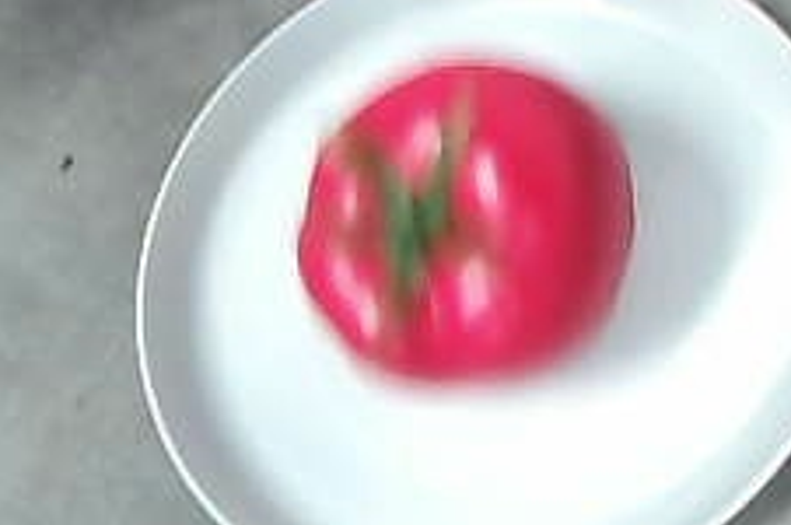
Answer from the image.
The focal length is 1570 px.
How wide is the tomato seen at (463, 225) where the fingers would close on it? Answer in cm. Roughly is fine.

~8 centimeters

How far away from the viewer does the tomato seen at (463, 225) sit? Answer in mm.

~346 millimeters

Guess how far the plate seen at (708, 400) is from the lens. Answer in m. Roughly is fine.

~0.37 meters

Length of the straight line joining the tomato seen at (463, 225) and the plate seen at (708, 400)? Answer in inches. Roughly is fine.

~3 inches

